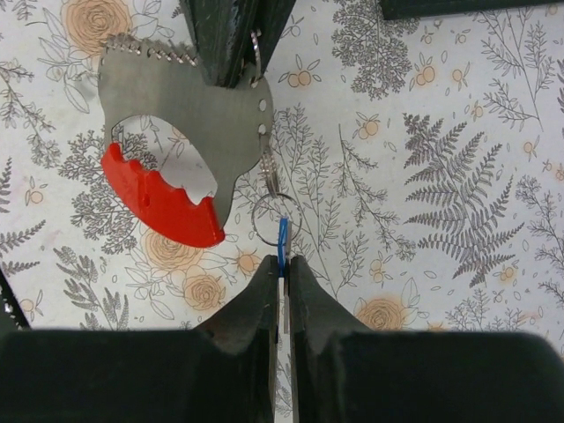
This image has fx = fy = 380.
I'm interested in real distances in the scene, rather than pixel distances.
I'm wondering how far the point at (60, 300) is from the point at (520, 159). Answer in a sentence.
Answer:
The vector from the point at (520, 159) to the point at (60, 300) has a length of 36.4 cm.
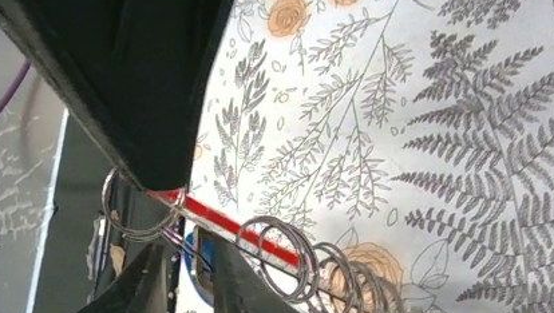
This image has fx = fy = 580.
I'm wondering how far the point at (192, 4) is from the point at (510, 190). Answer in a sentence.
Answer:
The vector from the point at (510, 190) to the point at (192, 4) has a length of 20.1 cm.
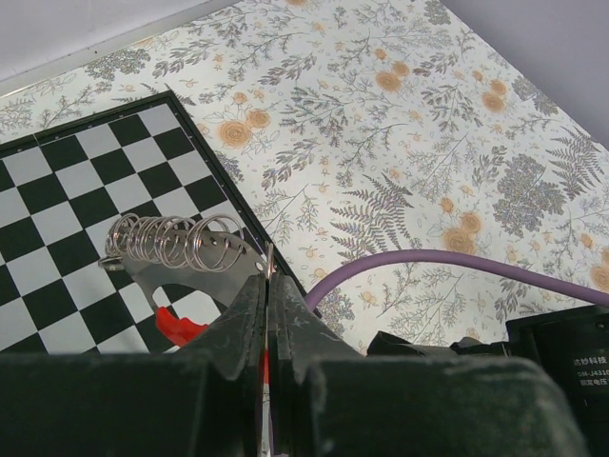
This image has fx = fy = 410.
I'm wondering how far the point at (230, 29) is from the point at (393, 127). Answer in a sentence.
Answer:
The vector from the point at (393, 127) to the point at (230, 29) has a length of 26.8 cm.
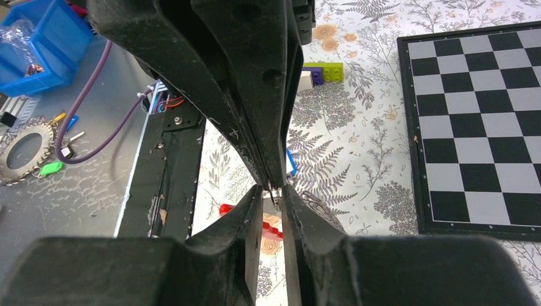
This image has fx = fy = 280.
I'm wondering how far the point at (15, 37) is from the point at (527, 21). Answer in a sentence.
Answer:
The vector from the point at (527, 21) to the point at (15, 37) has a length of 97.4 cm.
